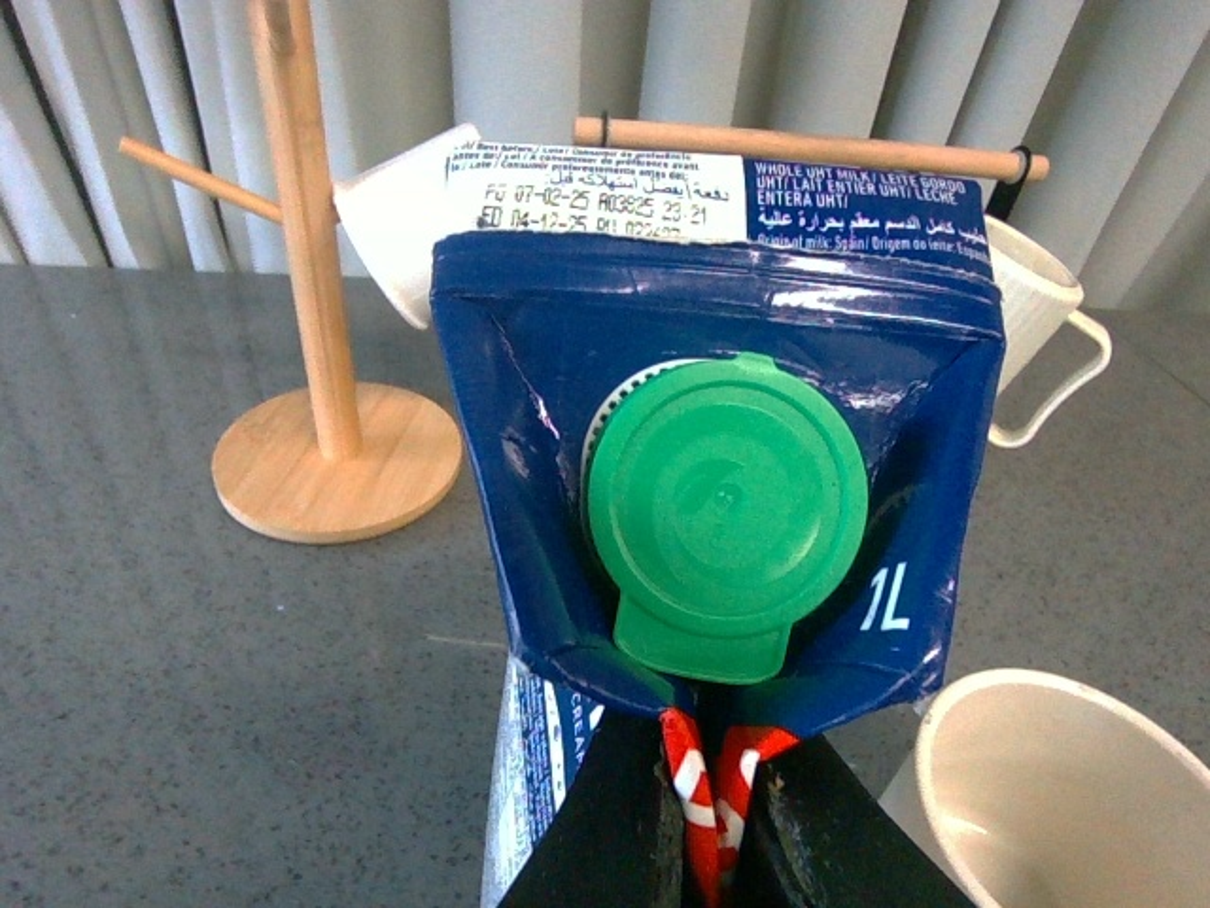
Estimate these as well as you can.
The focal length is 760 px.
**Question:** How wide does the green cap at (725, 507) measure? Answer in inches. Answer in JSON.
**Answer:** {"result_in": 1.1}

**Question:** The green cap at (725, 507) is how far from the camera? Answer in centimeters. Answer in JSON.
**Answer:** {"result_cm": 7.7}

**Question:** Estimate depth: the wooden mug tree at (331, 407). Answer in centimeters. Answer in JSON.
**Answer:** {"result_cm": 37.6}

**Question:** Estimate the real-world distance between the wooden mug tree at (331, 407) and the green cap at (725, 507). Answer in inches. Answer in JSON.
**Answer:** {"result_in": 13.2}

